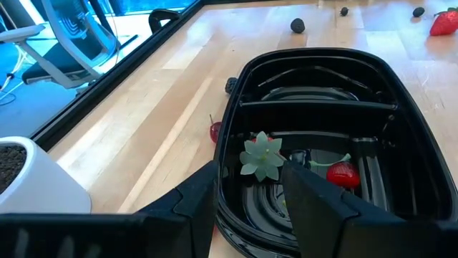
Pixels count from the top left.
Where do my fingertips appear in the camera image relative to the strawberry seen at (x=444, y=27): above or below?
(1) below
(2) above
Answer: 1
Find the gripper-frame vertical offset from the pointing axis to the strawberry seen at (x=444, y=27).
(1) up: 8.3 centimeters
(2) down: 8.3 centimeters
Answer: 1
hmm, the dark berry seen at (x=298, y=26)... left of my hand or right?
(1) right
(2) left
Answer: 1
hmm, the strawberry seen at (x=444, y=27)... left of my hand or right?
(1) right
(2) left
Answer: 1
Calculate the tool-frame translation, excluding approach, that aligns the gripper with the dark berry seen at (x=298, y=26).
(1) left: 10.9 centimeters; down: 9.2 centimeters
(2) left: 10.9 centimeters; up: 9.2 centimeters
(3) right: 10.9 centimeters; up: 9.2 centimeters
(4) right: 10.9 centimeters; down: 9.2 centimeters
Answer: 3
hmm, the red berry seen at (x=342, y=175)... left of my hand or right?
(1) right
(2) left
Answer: 1
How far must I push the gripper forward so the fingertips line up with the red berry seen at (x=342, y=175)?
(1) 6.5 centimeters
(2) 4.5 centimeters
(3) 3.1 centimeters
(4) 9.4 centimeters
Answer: 1
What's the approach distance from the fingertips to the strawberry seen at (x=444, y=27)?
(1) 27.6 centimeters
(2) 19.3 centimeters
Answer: 1
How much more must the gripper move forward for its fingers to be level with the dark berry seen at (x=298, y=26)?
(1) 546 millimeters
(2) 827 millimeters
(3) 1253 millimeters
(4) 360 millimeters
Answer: 4
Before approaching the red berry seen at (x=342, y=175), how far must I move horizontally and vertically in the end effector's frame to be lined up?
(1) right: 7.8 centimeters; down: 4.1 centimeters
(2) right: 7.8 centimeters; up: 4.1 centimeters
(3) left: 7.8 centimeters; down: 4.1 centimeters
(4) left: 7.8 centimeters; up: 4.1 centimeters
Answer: 1
